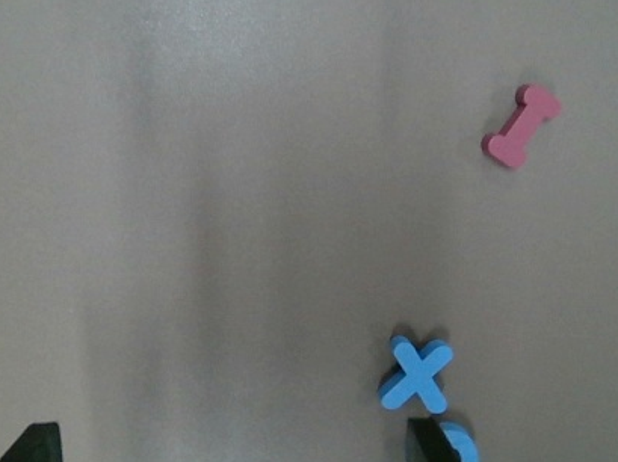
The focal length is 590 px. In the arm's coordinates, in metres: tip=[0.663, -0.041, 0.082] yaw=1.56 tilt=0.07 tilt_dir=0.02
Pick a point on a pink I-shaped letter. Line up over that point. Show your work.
Pink I-shaped letter: at (537, 107)
Going straight down, the gripper lands at: (245, 319)
Error right in the image: about 0.117 m
Error up in the image: about 0.087 m
Image right, in the arm's axes = (cos(yaw), sin(yaw)) = (cos(1.56), sin(1.56)) = (0.011, 1.000)
Image up, in the arm's axes = (-sin(yaw), cos(yaw)) = (-1.000, 0.011)
Move = error right * image right + error up * image up = 0.117 * (0.011, 1.000) + 0.087 * (-1.000, 0.011) = (-0.086, 0.118) m
New position = tip + move = (0.663, -0.041) + (-0.086, 0.118) = (0.577, 0.077) m
Length of the move = sqrt((-0.086)^2 + 0.118^2) = 0.146 m
Lined up before the move (within 0.02 m)? 0.146 >= 0.02, so no
